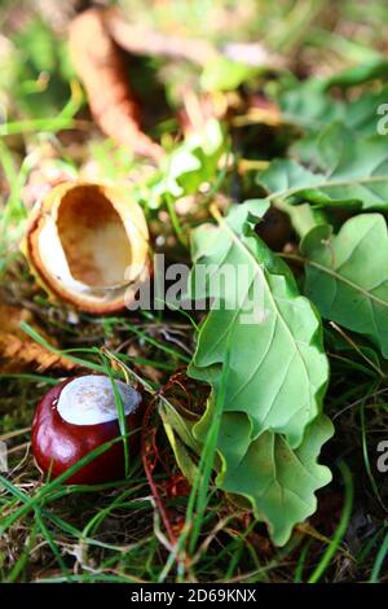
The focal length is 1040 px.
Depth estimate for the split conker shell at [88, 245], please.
roughly 365 millimetres

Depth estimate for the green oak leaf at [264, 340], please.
roughly 312 millimetres

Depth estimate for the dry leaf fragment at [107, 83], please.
roughly 414 millimetres

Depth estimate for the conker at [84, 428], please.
roughly 304 millimetres

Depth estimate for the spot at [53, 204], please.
roughly 343 millimetres

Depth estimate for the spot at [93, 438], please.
roughly 303 millimetres

